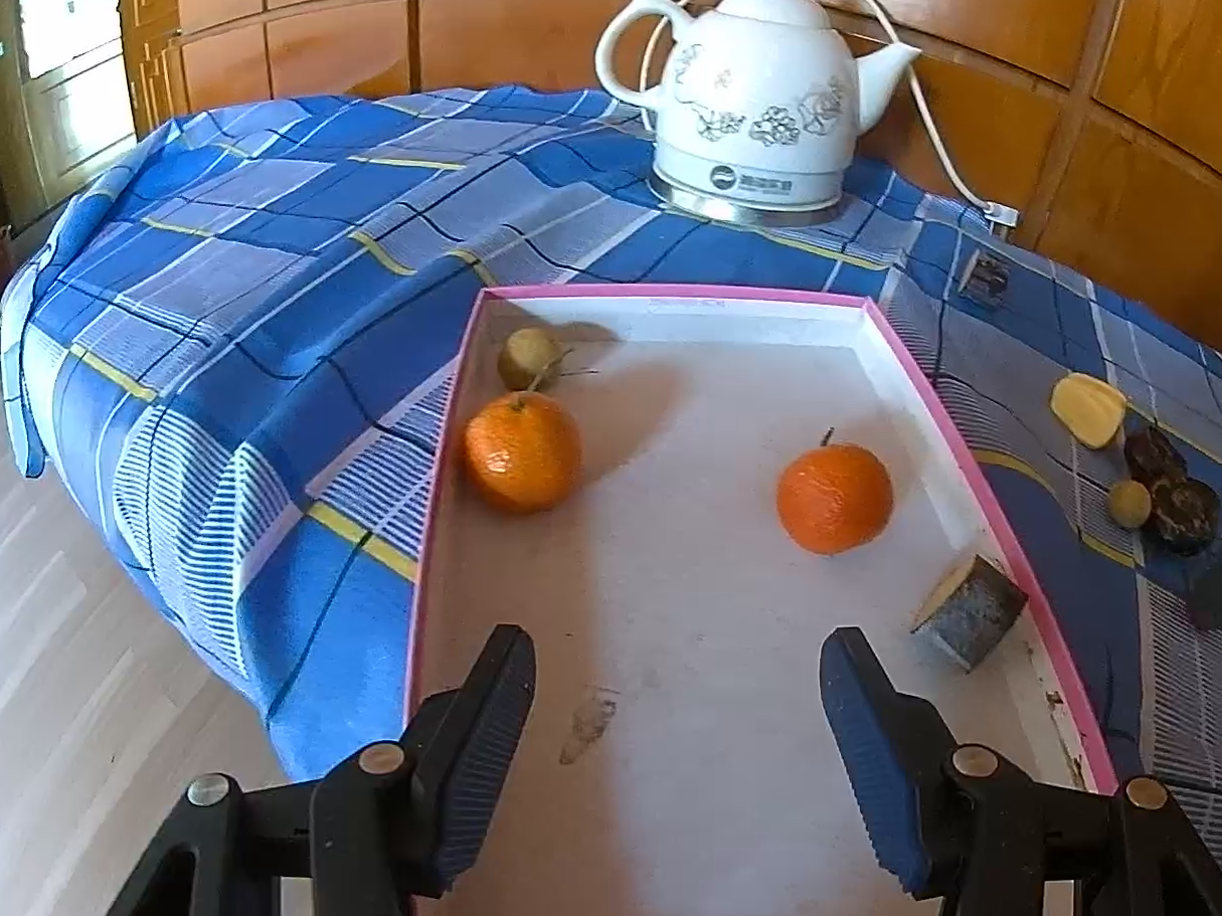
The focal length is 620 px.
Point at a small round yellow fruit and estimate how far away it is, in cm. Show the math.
Pixel: (531, 357)
Endpoints: (498, 358), (561, 358)
Span in pixels = 561 - 498 = 63 px
Physical span ≈ 2.6 cm
Depth = focal length × physical span / span in pixels = 620 × 2.6 / 63 = 25.6 cm
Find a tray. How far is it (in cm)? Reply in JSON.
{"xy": [677, 901], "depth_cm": 13.1}
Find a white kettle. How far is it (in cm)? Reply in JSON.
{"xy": [760, 107], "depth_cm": 34.7}
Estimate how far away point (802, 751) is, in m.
0.163
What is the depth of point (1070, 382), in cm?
29.7
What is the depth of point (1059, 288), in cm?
43.0
